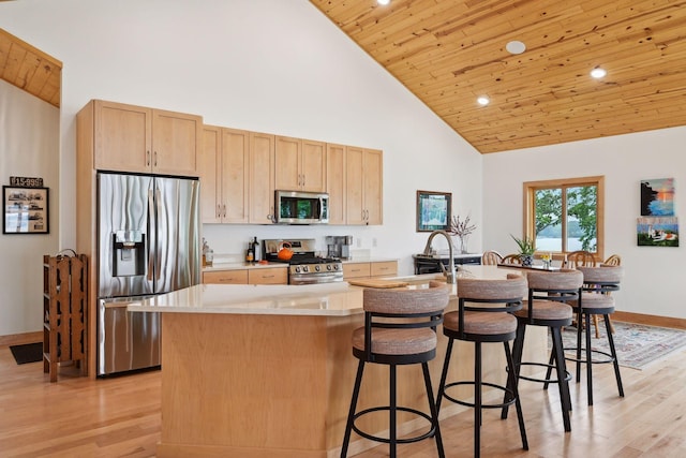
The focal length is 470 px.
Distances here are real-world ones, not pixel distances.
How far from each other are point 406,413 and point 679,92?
498 cm

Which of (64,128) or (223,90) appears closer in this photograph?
(64,128)

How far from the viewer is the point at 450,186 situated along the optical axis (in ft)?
25.5

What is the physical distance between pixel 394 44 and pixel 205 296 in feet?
15.6

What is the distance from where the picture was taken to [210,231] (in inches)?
207

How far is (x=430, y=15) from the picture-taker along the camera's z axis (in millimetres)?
5434

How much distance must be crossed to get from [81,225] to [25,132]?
1921 mm

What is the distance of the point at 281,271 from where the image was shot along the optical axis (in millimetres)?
5152

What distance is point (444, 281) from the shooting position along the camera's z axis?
3.43 metres

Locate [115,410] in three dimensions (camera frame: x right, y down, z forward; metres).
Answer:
(-1.60, 1.28, 3.33)

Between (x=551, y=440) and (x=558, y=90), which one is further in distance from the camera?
(x=558, y=90)

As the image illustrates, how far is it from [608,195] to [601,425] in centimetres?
446

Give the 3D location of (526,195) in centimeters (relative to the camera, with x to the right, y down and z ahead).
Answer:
(295, -53, 760)

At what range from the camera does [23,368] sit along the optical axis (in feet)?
14.0

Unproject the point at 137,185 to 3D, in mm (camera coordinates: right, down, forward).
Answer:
(-1789, -383, 4121)

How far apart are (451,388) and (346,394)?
105 centimetres

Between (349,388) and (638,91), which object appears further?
(638,91)

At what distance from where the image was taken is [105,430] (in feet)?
9.82

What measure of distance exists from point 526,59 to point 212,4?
3.66m

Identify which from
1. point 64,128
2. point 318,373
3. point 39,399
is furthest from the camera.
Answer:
point 64,128

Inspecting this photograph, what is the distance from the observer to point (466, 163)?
26.2 ft

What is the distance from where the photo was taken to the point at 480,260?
24.7 feet

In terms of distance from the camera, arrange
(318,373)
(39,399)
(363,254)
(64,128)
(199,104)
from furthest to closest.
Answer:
1. (363,254)
2. (199,104)
3. (64,128)
4. (39,399)
5. (318,373)
